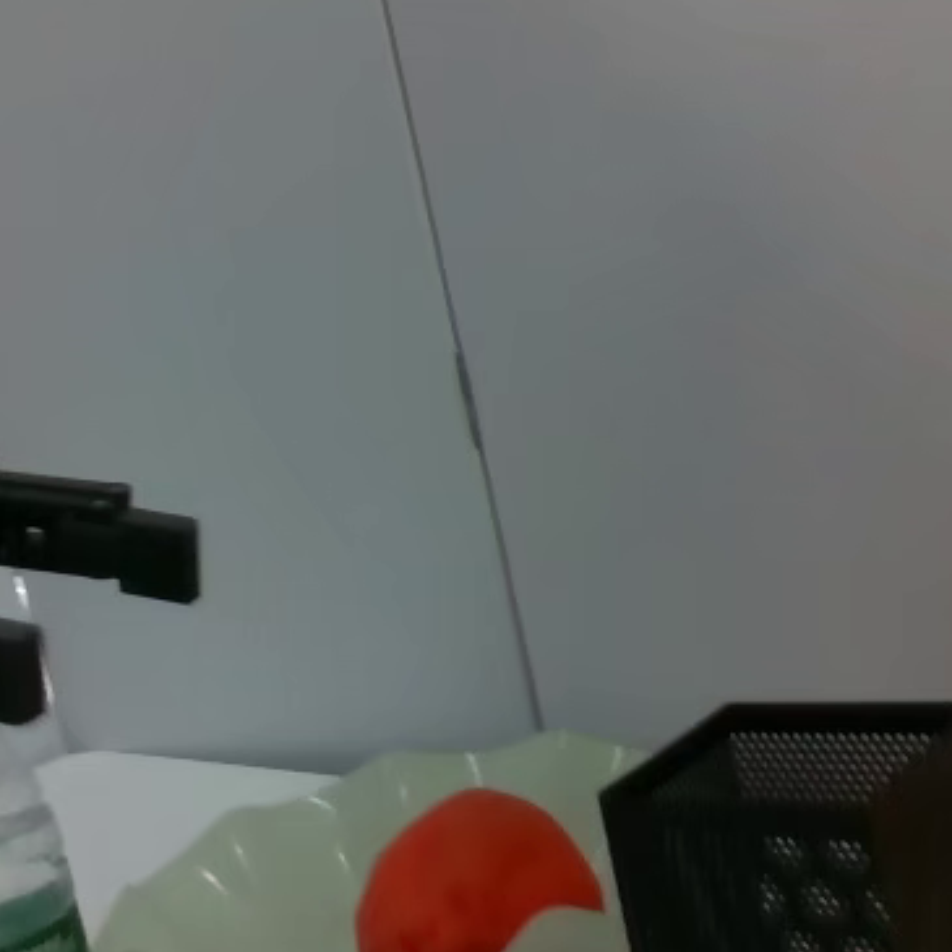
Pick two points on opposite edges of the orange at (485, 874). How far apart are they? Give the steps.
Real span ≈ 7.7 cm
Opposite edges: (358, 942), (566, 832)
Span in the image = √((566 − 358)² + (942 − 832)²) = 235 px
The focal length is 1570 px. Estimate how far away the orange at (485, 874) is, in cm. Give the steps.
Distance = focal length × real span / span in the image = 1570 × 7.7 / 235 = 51.4 cm
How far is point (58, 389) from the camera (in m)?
0.953
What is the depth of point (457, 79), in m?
0.693
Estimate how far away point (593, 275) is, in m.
0.672
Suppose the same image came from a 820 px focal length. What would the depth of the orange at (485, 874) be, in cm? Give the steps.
Distance = focal length × real span / span in the image = 820 × 7.7 / 235 = 26.9 cm
